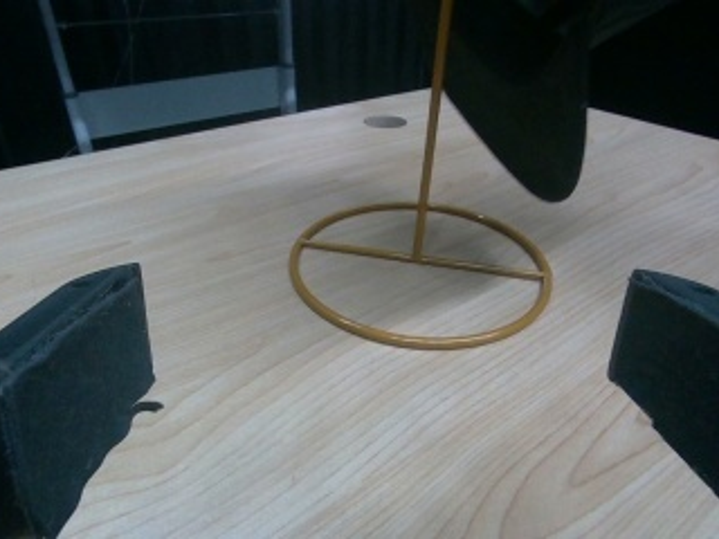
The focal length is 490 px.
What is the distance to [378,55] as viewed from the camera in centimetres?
254.1

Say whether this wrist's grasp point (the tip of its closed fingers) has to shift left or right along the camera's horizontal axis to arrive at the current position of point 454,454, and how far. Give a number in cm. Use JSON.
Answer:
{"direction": "right", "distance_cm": 3.4}

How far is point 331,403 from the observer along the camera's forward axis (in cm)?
21.6

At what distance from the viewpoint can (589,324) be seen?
26.7cm

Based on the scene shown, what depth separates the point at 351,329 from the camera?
0.832ft

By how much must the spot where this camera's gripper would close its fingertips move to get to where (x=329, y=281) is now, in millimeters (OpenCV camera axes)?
(-22, 0, 178)

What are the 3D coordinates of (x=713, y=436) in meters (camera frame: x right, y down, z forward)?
(0.049, 0.023, 0.069)

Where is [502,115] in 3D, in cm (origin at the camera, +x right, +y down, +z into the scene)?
(7.3, -7.9, 25.4)

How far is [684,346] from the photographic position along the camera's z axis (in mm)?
71

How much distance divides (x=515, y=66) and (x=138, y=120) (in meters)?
1.705

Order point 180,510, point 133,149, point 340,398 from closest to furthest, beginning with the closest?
1. point 180,510
2. point 340,398
3. point 133,149

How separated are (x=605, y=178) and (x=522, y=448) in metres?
0.315

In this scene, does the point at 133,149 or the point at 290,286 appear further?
the point at 133,149

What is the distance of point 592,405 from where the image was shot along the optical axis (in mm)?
219

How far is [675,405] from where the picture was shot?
0.075m

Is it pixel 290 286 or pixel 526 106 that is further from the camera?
pixel 290 286

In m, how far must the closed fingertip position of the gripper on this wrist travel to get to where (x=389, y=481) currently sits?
0.102

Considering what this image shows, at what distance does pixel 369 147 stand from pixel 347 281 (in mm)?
236

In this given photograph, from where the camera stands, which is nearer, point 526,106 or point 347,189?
point 526,106

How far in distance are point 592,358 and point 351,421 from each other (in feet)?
0.410

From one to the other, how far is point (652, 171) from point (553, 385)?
0.317m

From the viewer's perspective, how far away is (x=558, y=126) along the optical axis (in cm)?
22.6

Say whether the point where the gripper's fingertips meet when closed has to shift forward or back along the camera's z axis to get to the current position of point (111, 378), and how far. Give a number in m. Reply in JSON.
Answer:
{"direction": "back", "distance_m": 0.037}

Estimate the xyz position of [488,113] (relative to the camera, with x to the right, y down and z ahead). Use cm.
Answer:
(6.8, -8.3, 26.1)

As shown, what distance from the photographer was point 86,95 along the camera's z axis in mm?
1516

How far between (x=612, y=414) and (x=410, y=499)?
0.329ft

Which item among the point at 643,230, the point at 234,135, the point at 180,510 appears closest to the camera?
the point at 180,510
